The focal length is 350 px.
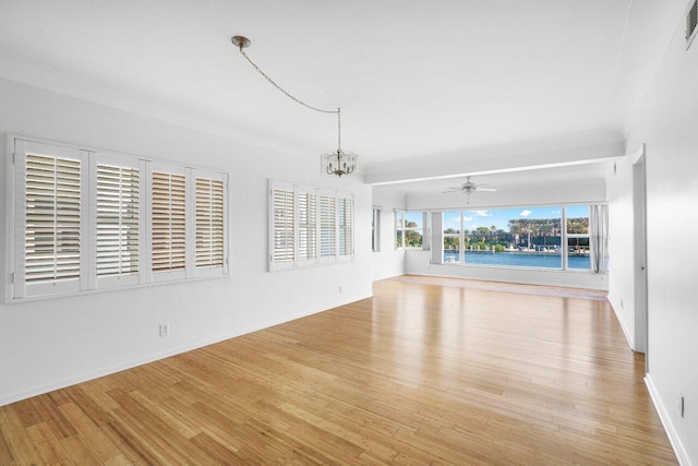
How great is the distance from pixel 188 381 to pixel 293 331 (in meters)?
1.74

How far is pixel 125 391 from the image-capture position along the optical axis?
9.64 feet

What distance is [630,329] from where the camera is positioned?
4.15 metres

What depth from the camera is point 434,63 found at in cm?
275

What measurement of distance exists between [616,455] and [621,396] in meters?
0.95

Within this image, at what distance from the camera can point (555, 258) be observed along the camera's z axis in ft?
31.2

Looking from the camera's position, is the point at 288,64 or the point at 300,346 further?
the point at 300,346

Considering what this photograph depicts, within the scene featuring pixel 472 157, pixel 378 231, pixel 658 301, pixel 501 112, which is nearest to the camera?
pixel 658 301

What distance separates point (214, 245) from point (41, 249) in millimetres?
1621

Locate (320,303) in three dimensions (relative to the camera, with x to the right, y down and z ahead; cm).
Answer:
(-49, 120, 588)

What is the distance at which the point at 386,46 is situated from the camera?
250 cm

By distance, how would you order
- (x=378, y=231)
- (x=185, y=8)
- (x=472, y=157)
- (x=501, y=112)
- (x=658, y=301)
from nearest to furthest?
(x=185, y=8)
(x=658, y=301)
(x=501, y=112)
(x=472, y=157)
(x=378, y=231)

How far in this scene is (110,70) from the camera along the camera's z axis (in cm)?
291

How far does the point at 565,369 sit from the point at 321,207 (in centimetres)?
396

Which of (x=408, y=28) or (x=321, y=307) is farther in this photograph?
(x=321, y=307)

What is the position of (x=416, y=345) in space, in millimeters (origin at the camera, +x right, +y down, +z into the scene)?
(793, 1329, 4109)

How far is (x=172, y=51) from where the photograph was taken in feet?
8.54

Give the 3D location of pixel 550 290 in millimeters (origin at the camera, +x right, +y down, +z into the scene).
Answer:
(4627, 1329, 7988)

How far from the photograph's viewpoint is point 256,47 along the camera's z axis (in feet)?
8.27

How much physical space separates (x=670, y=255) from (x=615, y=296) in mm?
4348

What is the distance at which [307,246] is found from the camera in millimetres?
5543

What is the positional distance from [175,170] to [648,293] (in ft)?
15.4

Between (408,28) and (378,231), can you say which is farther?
(378,231)
